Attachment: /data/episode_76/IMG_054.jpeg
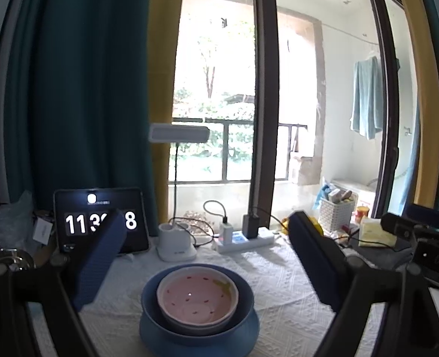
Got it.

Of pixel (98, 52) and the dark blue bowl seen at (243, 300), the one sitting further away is pixel (98, 52).
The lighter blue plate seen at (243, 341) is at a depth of 27.1 cm.
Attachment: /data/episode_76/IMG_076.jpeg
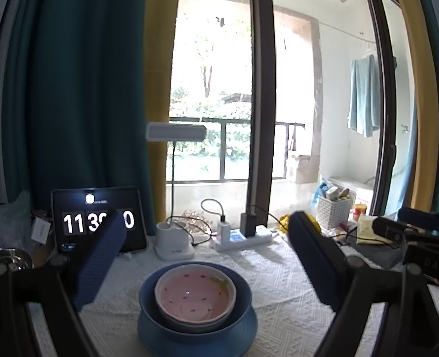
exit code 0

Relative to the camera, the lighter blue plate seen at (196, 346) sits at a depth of 24.4 cm.
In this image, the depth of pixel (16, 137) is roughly 41.8 cm.
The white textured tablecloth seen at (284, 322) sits 36.0 cm from the camera.
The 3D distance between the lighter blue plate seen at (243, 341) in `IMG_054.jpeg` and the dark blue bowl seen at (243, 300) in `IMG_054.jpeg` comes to 6.7 cm.
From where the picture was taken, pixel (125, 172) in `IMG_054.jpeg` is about 57.7 cm away.
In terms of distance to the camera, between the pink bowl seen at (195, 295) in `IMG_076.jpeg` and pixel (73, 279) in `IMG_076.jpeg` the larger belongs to the pink bowl seen at (195, 295) in `IMG_076.jpeg`.
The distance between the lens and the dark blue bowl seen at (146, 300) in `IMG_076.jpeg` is 29.2 cm.
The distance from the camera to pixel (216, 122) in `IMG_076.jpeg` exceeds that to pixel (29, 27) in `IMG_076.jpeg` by 55.1 cm.
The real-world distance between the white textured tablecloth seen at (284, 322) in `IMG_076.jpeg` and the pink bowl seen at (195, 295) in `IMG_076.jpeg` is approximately 18.0 cm.
